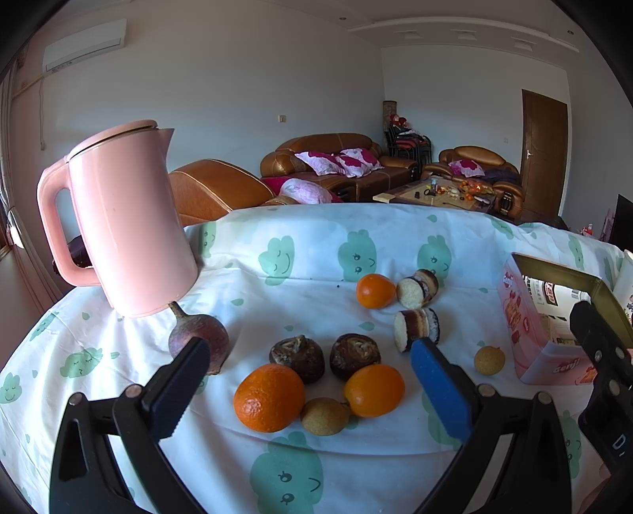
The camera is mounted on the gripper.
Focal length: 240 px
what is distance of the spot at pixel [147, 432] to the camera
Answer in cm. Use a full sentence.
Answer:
The distance between the lens and the spot at pixel [147, 432] is 4.2 centimeters.
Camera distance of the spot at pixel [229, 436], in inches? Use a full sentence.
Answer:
From where the picture was taken, the spot at pixel [229, 436] is about 5.0 inches away.
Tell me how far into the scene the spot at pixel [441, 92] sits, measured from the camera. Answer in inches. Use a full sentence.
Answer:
The estimated depth of the spot at pixel [441, 92] from the camera is 111.5 inches.
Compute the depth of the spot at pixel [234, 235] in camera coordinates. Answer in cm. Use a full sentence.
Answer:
Relative to the camera, the spot at pixel [234, 235] sits at a depth of 30.3 centimeters.
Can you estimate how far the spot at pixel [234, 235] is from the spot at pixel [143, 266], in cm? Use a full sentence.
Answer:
The Euclidean distance from the spot at pixel [143, 266] to the spot at pixel [234, 235] measures 12.5 centimeters.
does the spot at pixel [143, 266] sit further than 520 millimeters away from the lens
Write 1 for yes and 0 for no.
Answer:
0
